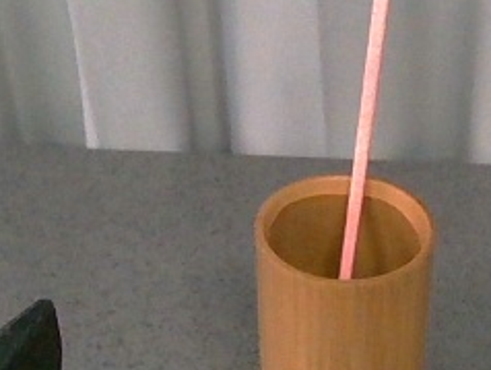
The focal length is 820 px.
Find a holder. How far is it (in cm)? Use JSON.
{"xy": [345, 327], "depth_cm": 34.7}
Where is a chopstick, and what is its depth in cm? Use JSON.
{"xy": [366, 133], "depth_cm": 39.6}
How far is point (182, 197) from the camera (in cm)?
62.9
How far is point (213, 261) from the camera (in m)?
0.559
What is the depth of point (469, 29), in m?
0.632
